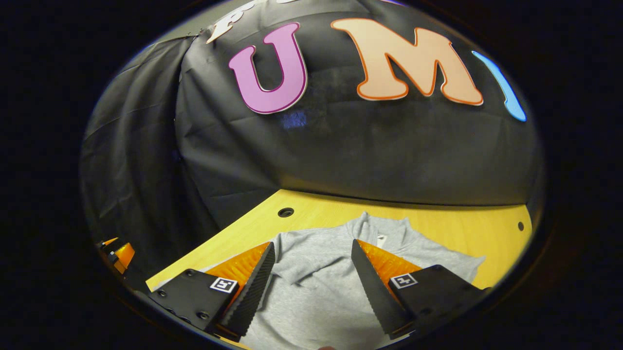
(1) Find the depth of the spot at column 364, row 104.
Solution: 0.319 meters
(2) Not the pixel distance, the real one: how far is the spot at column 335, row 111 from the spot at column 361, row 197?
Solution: 0.300 meters
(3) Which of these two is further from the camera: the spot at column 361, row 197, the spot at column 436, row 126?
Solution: the spot at column 361, row 197
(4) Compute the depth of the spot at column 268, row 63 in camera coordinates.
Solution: 0.329 meters
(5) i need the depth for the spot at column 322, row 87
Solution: 0.333 meters
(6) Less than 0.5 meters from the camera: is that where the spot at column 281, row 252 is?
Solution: yes
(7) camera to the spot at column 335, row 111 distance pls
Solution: 0.359 meters
